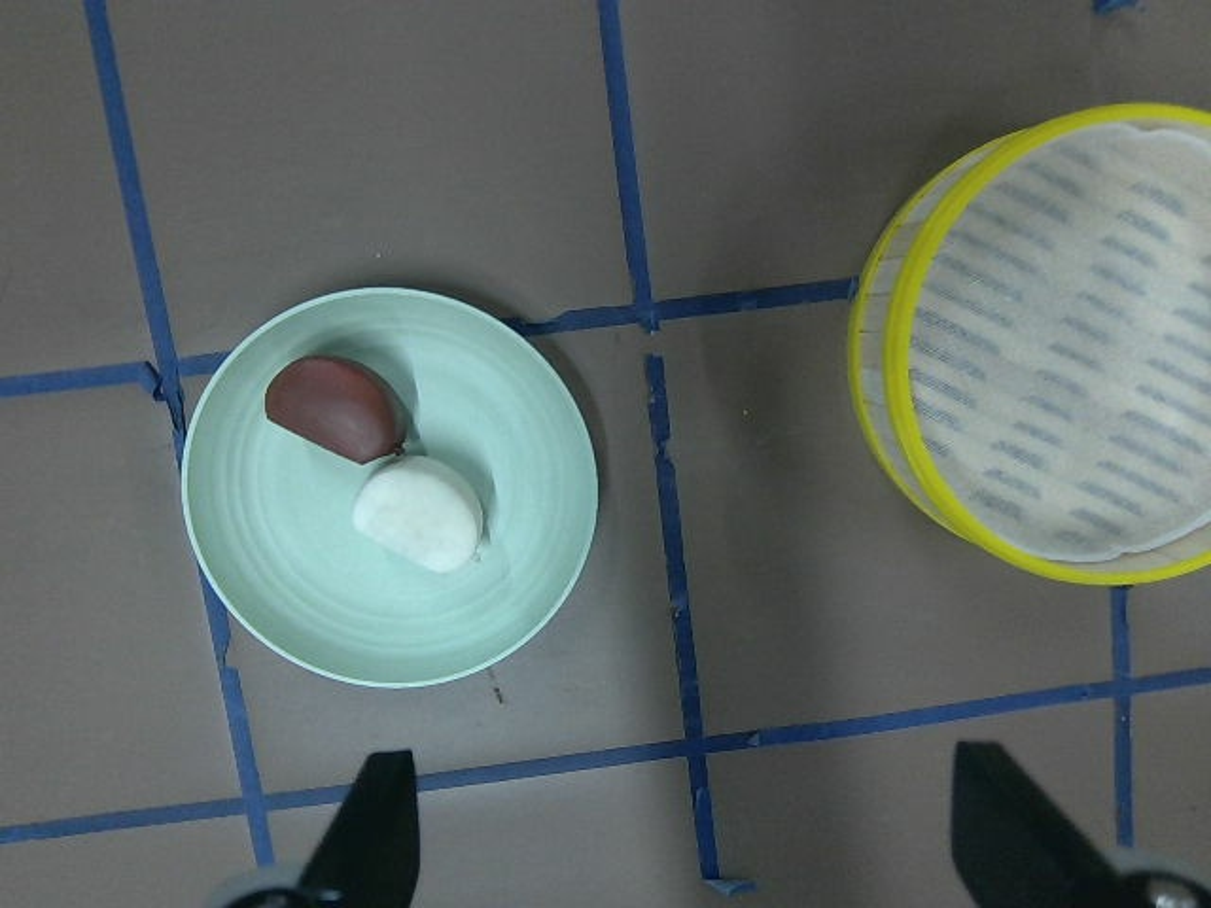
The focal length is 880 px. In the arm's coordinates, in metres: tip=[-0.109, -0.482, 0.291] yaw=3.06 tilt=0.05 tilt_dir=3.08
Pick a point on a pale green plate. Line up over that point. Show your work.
Pale green plate: pixel (330, 600)
Spot straight below the gripper: (607, 502)
Gap right in the image: about -0.146 m
Gap up in the image: about -0.046 m
Image right, in the arm's axes = (cos(yaw), sin(yaw)) = (cos(3.06), sin(3.06)) = (-0.997, 0.082)
Image up, in the arm's axes = (-sin(yaw), cos(yaw)) = (-0.082, -0.997)
Move = gap right * image right + gap up * image up = -0.146 * (-0.997, 0.082) + (-0.046) * (-0.082, -0.997) = (0.149, 0.034) m
New position = tip + move = (-0.109, -0.482) + (0.149, 0.034) = (0.040, -0.448) m
Length of the move = sqrt(0.149^2 + 0.034^2) = 0.153 m
Lined up already (within 0.02 m)? 0.153 >= 0.02, so no
